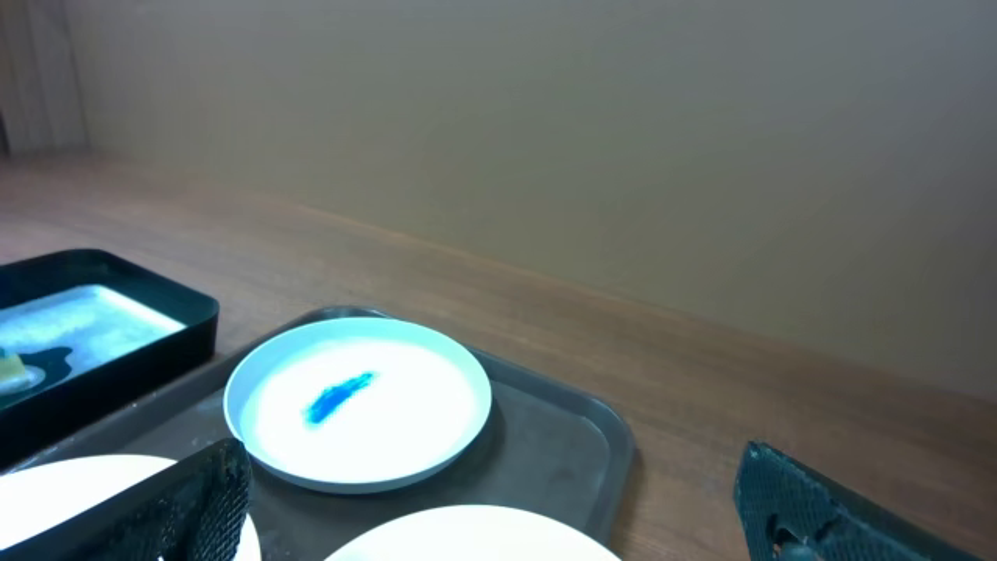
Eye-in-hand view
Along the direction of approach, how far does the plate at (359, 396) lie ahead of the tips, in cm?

The forward offset of the plate at (359, 396) from the gripper's fingertips along the gripper's axis is 23.8 cm.

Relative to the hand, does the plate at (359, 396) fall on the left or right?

Relative to my fingers, the plate at (359, 396) is on my left.

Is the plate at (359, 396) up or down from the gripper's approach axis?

In the end effector's frame, the vertical direction toward the plate at (359, 396) is down.

